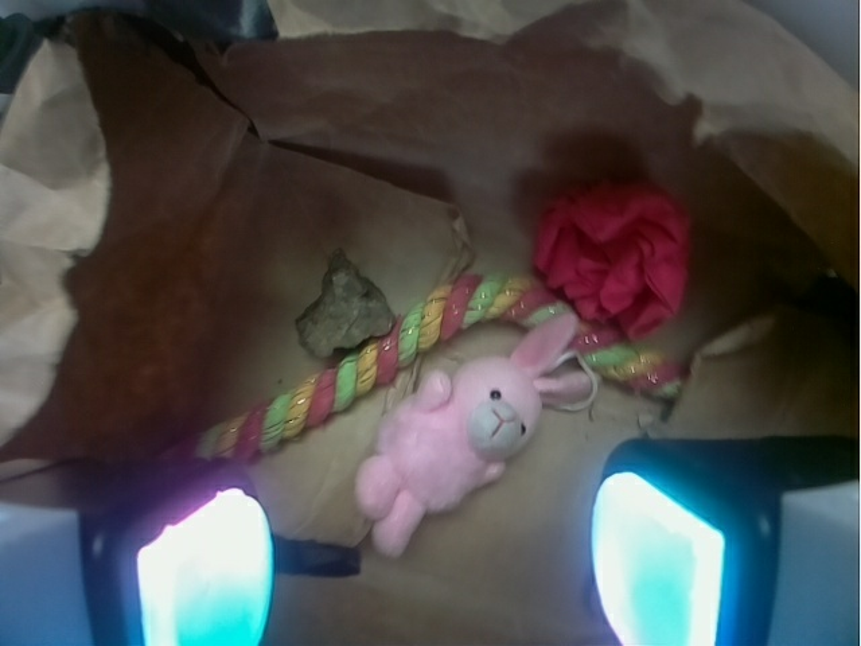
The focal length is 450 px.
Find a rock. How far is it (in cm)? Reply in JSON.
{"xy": [351, 312], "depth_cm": 16.4}
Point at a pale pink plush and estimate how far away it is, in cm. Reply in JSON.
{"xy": [447, 443], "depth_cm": 15.6}
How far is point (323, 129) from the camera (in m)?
0.17
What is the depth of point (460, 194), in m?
0.19
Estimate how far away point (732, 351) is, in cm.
16.4
